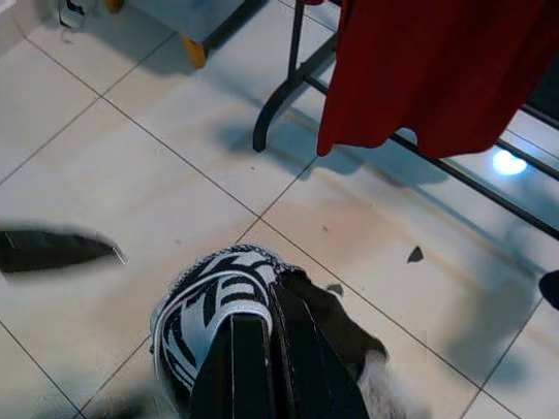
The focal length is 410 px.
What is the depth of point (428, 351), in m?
0.771
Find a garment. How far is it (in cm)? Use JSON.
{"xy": [445, 69], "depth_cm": 57.9}
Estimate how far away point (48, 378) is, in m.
0.809
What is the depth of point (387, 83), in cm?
60.9
